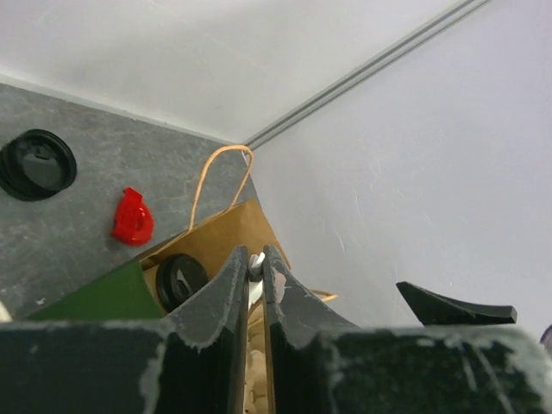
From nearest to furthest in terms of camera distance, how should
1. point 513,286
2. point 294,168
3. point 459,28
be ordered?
point 513,286, point 459,28, point 294,168

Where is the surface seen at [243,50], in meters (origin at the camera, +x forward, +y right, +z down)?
(0.733, -0.065, -0.309)

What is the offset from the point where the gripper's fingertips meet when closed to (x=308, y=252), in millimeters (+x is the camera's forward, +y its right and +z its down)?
(838, 92, 100)

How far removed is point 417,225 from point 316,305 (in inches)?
32.24

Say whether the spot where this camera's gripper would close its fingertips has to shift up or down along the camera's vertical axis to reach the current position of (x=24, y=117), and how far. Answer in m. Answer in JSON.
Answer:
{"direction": "up", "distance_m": 0.160}

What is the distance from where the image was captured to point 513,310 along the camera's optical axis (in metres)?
0.413

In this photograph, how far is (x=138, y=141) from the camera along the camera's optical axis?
0.749 meters

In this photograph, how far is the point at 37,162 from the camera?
0.506m

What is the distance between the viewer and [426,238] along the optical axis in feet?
2.741

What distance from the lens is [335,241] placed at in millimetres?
949

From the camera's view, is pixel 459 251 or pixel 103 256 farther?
pixel 459 251

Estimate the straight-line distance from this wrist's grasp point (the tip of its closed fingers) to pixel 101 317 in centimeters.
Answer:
27.7

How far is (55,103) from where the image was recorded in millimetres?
627

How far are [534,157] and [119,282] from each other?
78.1 centimetres

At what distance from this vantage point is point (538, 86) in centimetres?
74.6

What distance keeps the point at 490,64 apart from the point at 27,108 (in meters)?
0.883

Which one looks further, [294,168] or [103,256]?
[294,168]

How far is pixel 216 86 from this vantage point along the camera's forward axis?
0.805 m

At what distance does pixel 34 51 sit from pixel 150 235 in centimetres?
34.9

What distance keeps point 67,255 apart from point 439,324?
1.690 feet

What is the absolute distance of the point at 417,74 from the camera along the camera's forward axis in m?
0.866

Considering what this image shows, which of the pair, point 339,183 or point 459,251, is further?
point 339,183

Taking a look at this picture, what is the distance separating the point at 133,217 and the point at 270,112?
0.498 m

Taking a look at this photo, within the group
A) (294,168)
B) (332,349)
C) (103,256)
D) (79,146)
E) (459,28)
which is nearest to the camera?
(332,349)

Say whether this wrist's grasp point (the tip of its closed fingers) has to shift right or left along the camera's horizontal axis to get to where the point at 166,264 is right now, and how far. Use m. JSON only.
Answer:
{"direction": "left", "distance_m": 0.143}

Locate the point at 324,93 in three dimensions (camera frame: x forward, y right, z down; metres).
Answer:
(0.970, 0.125, -0.293)

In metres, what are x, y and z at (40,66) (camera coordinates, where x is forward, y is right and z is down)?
(0.595, -0.390, -0.232)
